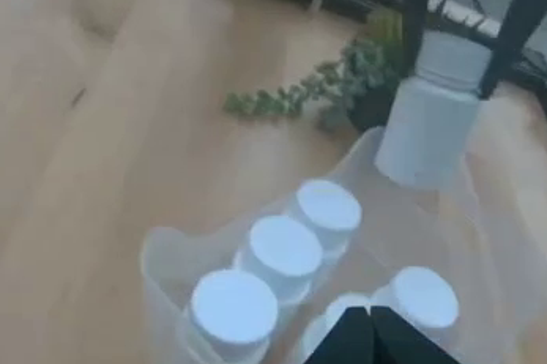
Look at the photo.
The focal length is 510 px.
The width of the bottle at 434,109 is 4 cm.
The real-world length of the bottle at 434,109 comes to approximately 7 cm.
